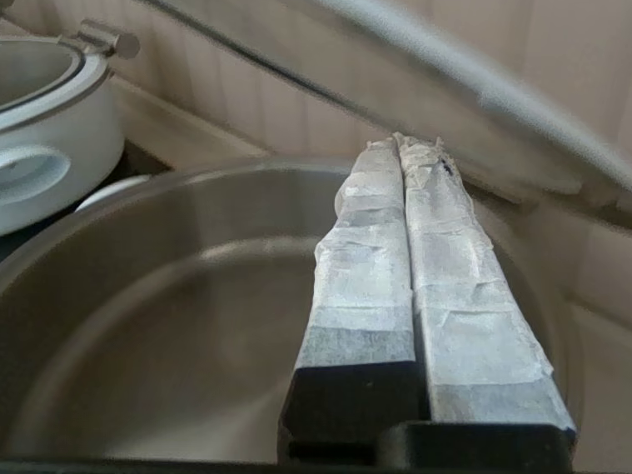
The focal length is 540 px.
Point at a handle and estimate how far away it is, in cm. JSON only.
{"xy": [16, 173], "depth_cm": 46.7}
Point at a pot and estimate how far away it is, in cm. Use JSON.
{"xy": [111, 352], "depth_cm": 34.9}
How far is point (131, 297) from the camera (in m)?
0.37
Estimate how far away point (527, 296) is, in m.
0.30
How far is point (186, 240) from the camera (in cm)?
39.7
